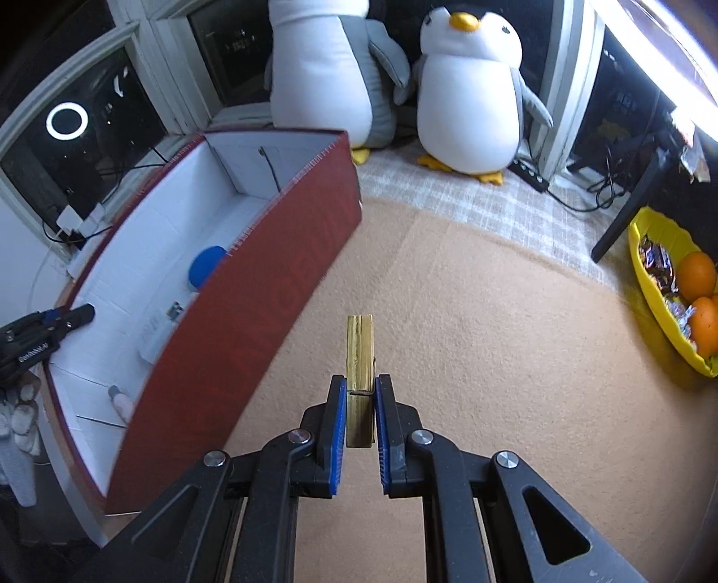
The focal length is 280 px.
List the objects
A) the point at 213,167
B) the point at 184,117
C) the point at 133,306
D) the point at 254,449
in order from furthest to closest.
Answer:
the point at 184,117, the point at 213,167, the point at 133,306, the point at 254,449

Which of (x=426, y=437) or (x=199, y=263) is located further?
(x=199, y=263)

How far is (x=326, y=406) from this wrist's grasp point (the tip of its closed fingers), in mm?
38

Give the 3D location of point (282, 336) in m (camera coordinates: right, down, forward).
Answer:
(-0.061, 0.019, 0.209)

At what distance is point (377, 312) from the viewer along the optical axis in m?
0.22

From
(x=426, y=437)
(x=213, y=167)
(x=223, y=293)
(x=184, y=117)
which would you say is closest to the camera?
(x=426, y=437)

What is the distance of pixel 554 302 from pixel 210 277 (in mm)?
263

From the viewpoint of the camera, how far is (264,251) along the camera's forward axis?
0.498 ft

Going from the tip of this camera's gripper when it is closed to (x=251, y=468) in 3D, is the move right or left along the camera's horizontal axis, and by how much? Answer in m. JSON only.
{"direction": "left", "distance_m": 0.032}

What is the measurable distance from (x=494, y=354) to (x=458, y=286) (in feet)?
0.21

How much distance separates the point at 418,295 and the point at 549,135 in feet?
0.90

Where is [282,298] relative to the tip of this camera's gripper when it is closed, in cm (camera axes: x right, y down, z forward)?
(-5.6, -4.6, 6.0)

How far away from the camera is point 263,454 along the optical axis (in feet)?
0.22

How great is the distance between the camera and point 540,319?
20.0 cm

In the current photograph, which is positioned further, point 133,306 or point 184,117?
point 184,117

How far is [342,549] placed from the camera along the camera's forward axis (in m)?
0.14

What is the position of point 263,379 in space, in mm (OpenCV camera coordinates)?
(-76, 53, 204)

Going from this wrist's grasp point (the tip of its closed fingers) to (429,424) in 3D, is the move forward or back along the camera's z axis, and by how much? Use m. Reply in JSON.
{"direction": "forward", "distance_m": 0.049}

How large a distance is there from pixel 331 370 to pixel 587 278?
26.4cm

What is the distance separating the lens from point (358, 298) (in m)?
0.23

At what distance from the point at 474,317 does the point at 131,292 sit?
1.118ft

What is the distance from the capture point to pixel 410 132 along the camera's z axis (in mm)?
331

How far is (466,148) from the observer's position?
23.8 cm

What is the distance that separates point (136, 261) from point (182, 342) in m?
0.19

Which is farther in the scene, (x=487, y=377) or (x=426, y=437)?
(x=487, y=377)

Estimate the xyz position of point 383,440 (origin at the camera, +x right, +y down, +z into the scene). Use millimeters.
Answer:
(7, 39, 78)

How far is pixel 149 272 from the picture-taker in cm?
23.9
